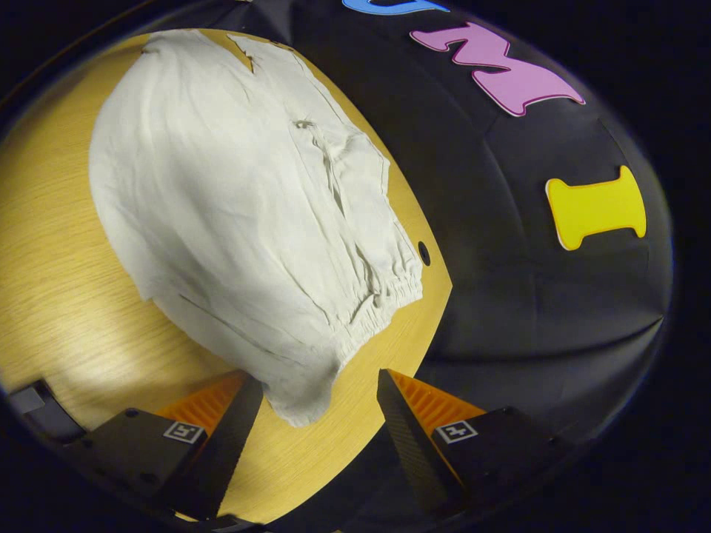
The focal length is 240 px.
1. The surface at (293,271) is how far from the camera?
It's 17.1 centimeters away.
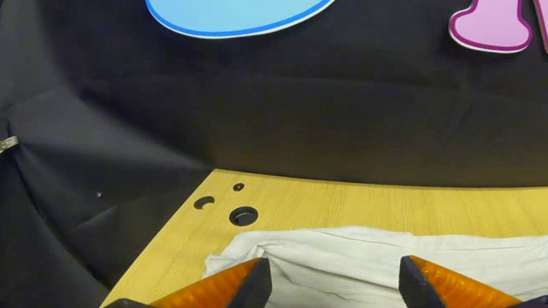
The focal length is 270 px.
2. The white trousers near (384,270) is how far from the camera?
It's 31.7 centimeters away.
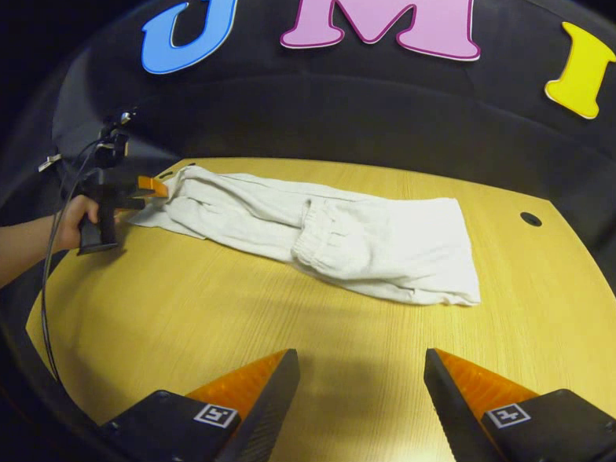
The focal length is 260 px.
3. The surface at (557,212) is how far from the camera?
It's 40.2 centimeters away.
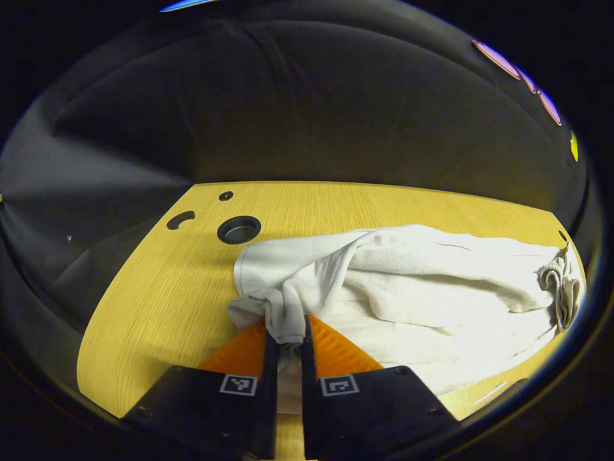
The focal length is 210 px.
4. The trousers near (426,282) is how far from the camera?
It's 14.8 centimeters away.
